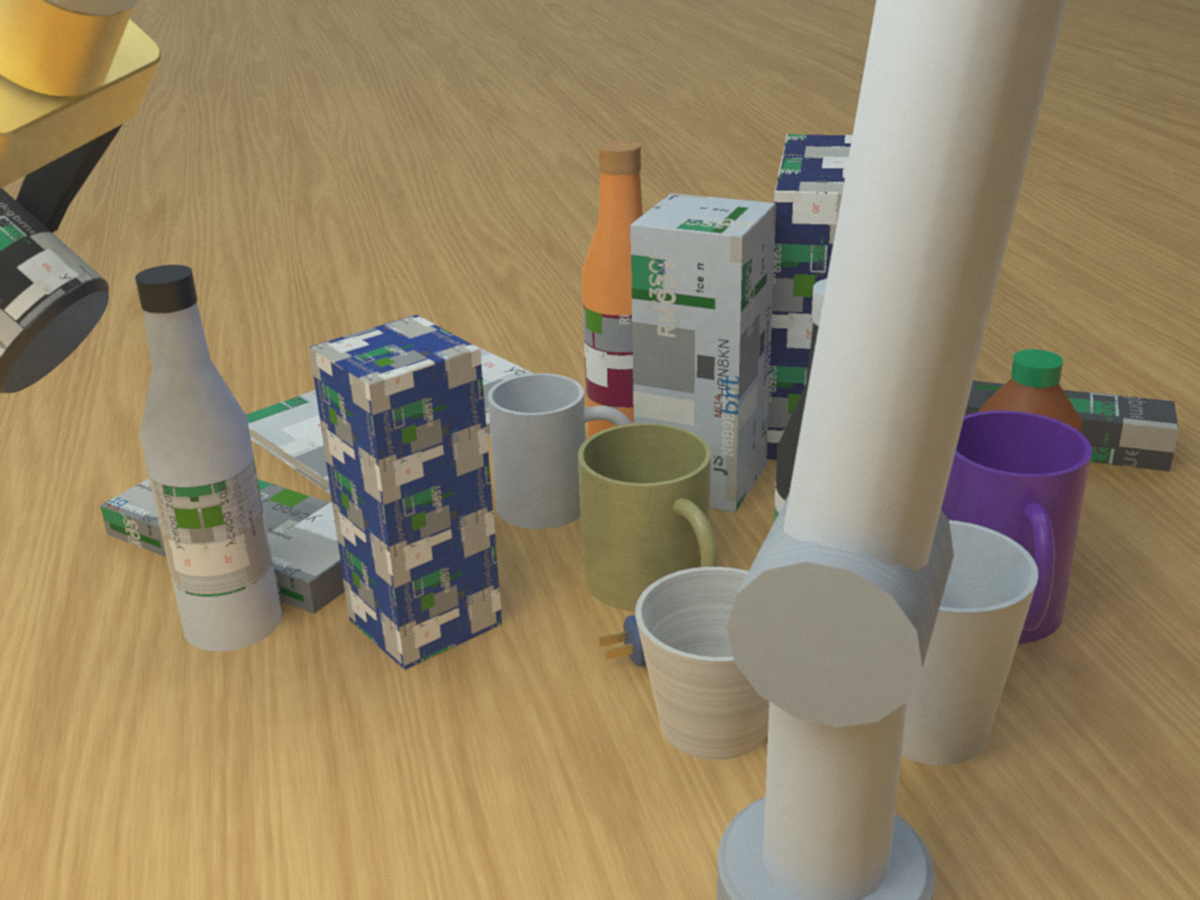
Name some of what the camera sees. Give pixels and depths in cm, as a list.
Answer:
- box [410, 485]: 71.2 cm

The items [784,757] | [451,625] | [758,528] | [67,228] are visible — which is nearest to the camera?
[784,757]

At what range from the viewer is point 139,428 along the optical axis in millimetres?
1053

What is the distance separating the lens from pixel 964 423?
2.546 feet

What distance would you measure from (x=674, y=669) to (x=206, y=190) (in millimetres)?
1222

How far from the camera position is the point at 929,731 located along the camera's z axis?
2.174 feet

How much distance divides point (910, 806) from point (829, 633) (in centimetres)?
22.3

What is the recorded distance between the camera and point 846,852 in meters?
0.537

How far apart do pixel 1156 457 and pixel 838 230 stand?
609mm

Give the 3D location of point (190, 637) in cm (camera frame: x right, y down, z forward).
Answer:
(-25.0, 11.4, 78.5)

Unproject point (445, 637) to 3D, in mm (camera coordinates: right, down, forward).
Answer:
(-92, 112, 770)

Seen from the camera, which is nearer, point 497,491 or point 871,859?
point 871,859

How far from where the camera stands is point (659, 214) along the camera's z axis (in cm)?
85.4

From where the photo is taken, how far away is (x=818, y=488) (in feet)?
1.523

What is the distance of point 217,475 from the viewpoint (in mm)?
730

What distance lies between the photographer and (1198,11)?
2.555 metres

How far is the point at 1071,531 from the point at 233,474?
48.2 centimetres

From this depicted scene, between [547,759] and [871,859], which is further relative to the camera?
[547,759]
